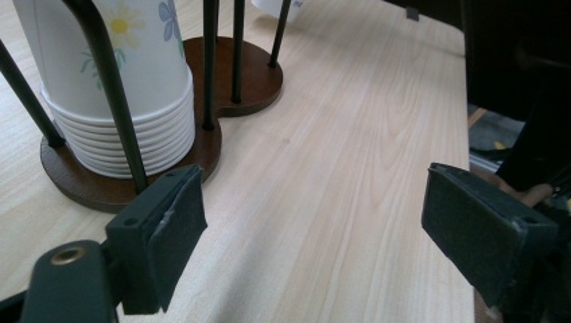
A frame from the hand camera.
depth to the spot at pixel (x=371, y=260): 7.1 inches
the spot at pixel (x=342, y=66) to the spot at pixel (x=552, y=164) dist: 13.0 inches
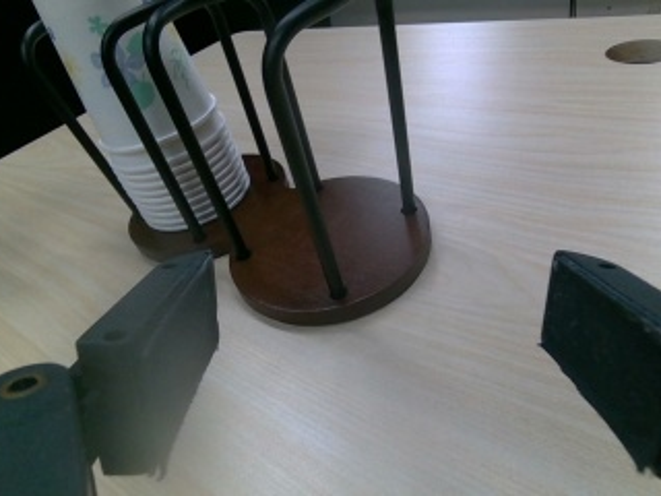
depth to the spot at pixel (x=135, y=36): 8.4 inches
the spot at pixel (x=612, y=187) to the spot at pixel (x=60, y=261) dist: 13.2 inches
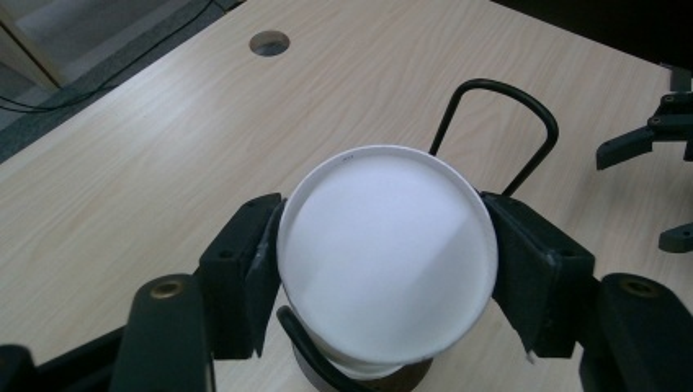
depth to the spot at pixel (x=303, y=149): 13.8 inches
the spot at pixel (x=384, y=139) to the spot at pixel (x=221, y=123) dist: 6.6 inches
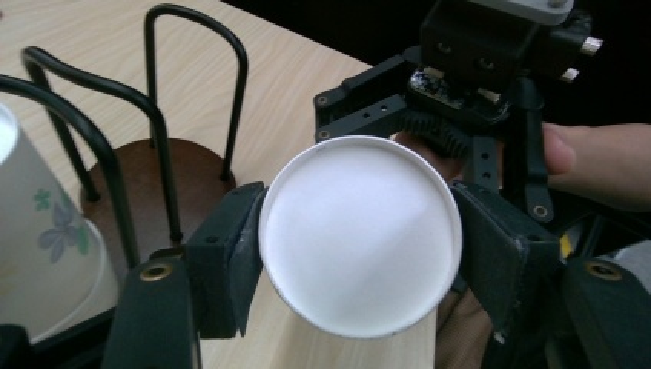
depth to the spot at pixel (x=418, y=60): 7.0 inches
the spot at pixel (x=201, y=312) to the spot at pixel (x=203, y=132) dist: 10.6 inches
